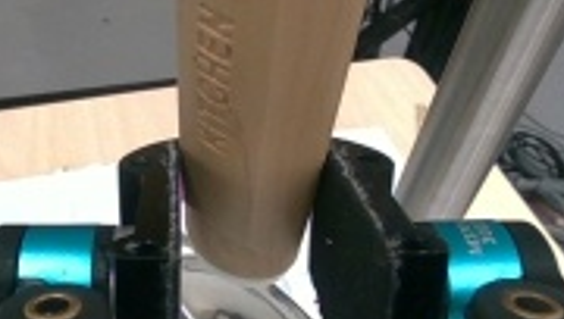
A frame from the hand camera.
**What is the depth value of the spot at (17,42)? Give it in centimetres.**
~160.6 cm.

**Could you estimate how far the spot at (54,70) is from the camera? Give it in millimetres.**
~1557 mm.

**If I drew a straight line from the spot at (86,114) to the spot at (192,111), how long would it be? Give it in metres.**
~0.491 m.

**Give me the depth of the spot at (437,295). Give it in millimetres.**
~80 mm.

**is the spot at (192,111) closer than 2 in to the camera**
No.

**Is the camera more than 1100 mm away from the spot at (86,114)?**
No.

